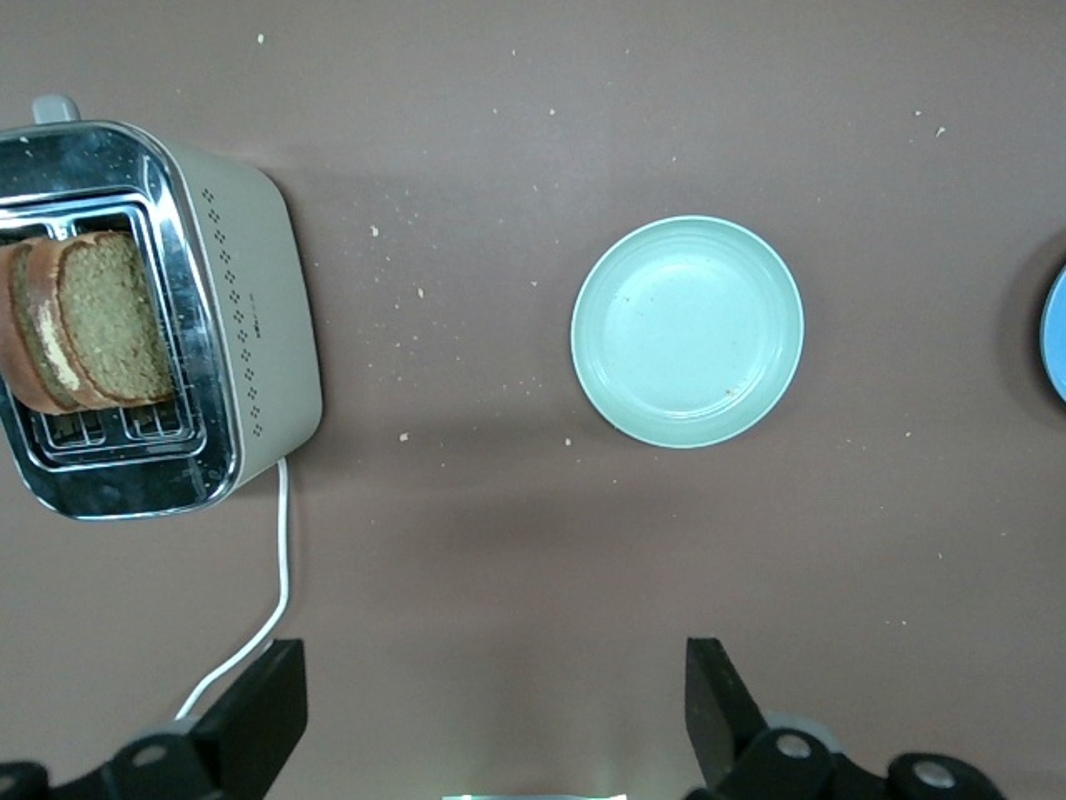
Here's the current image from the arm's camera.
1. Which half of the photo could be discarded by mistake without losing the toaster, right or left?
right
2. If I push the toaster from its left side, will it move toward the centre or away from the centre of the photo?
toward the centre
